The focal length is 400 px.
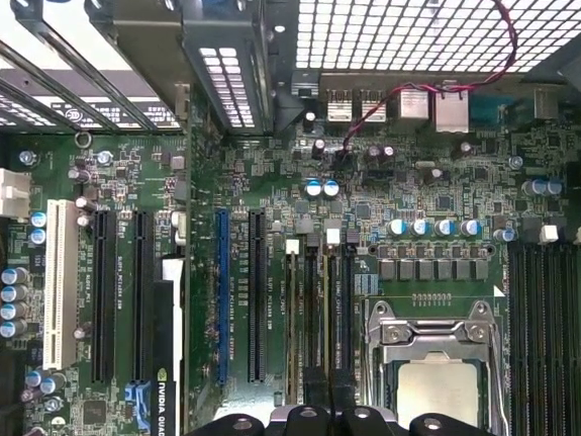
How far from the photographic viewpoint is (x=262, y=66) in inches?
5.71

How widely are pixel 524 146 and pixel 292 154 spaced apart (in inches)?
5.26

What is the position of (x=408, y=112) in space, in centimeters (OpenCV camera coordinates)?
(5.8, -5.2, 19.8)

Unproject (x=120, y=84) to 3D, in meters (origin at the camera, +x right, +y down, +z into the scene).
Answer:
(-0.068, -0.054, 0.164)

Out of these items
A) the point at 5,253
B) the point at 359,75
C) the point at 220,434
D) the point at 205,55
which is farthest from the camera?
the point at 5,253

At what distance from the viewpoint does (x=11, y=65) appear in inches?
5.76

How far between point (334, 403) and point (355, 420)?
0.070ft

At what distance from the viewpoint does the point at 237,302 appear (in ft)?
0.714

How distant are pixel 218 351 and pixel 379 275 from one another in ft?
0.307

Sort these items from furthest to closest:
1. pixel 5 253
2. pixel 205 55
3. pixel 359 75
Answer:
pixel 5 253
pixel 359 75
pixel 205 55

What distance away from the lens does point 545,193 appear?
220 mm

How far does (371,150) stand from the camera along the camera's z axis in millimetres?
213

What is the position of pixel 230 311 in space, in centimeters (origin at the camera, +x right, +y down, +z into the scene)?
(-3.2, 5.1, 21.7)

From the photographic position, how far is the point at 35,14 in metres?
0.117

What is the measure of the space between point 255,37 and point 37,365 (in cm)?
20.0

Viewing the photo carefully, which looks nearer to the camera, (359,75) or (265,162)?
(359,75)

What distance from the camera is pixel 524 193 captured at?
0.733ft

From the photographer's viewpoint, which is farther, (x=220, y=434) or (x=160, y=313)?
(x=160, y=313)

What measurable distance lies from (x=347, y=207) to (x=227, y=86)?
0.313ft

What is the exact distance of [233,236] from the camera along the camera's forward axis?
22.0cm

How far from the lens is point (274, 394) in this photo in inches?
8.35

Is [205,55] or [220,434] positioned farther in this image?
[205,55]

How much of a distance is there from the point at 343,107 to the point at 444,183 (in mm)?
71
